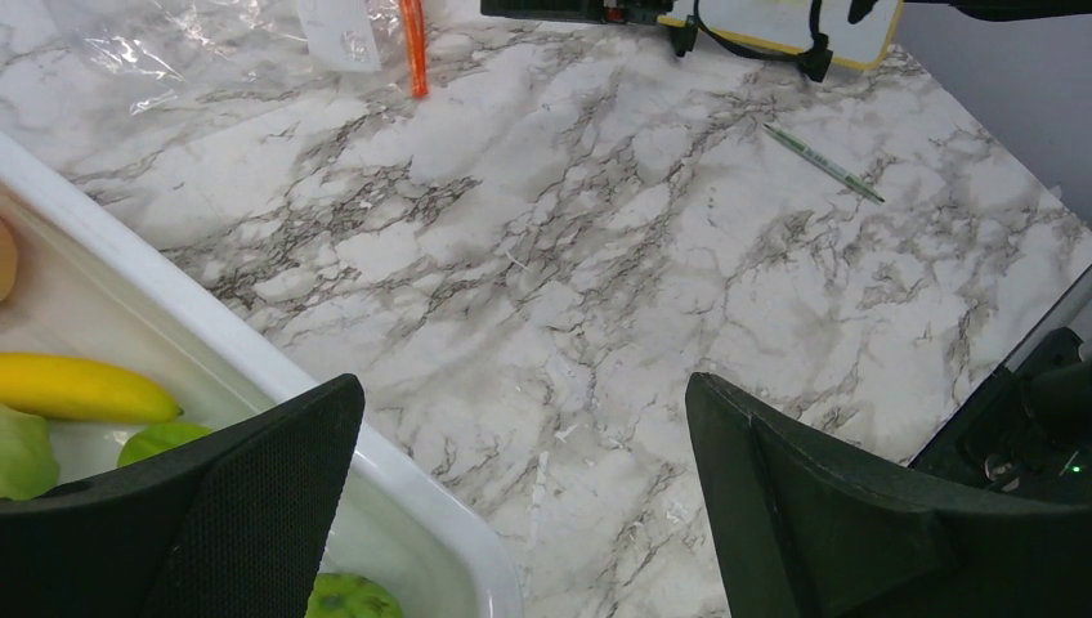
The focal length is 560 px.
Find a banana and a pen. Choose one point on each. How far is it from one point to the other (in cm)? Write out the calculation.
Banana: at (79, 388), depth ≈ 29.4 cm
Pen: at (824, 162), depth ≈ 53.8 cm
Difference across the image ≈ 55.0 cm
Depth difference = 53.8 - 29.4 = 24.4 cm
Total distance = √(difference across the image² + depth difference²) = √(55.0² + 24.4²) = 60.2 cm
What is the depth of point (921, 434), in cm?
44.6
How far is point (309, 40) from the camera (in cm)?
42.2
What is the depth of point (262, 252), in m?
0.385
